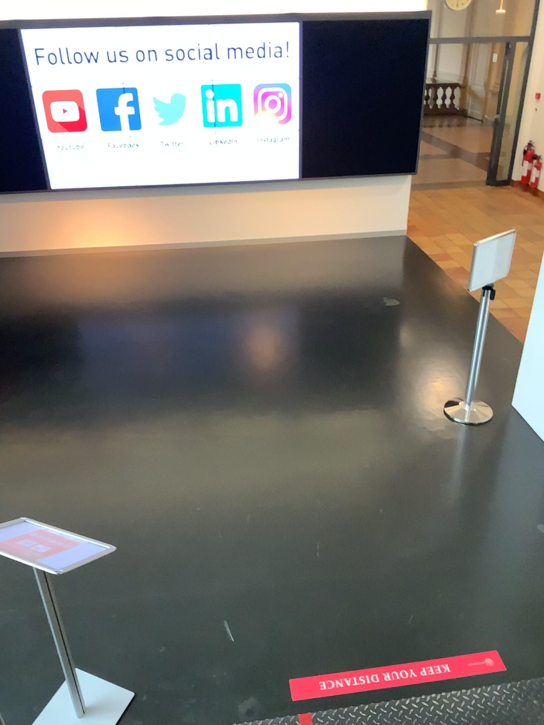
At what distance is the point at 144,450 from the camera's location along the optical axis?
418 centimetres

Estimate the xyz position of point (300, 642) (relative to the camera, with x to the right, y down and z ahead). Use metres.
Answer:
(0.14, 1.37, 2.86)

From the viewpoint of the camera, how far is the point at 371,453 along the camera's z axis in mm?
4121

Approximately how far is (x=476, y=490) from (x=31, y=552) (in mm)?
2712

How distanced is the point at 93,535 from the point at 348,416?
1997mm

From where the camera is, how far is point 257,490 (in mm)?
3809

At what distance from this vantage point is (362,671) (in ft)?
9.00

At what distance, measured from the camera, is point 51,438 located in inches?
169

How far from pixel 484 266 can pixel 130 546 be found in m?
2.92

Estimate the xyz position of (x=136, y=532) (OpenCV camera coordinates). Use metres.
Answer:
(-0.78, 1.03, 3.50)

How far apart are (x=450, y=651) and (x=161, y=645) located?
1.36 metres

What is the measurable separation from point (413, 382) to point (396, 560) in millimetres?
1905

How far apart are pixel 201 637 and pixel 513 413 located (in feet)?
9.20

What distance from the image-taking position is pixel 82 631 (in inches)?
115

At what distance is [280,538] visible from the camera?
11.3 feet

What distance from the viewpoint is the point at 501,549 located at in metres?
3.34

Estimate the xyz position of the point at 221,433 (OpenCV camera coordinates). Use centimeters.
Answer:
(-36, 57, 434)

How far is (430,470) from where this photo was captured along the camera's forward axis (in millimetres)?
3953
